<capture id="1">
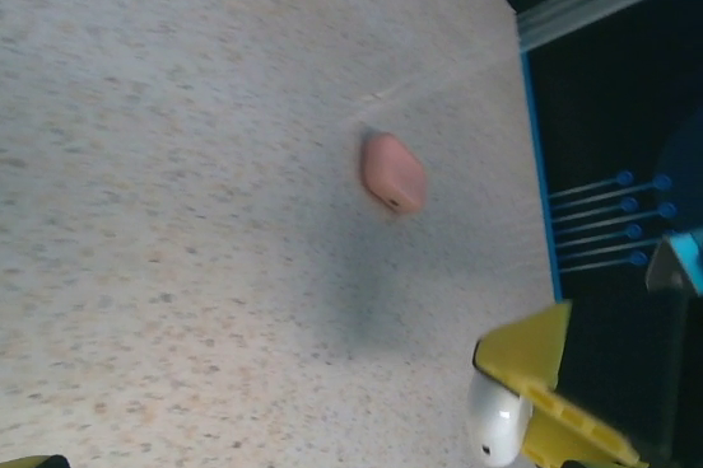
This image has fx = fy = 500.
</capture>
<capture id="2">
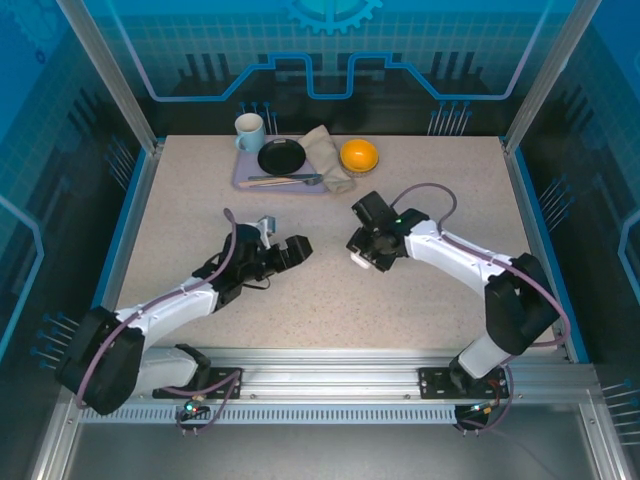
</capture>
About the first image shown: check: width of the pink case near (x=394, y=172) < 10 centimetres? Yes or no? Yes
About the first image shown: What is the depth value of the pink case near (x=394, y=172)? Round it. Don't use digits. Thirty-three centimetres
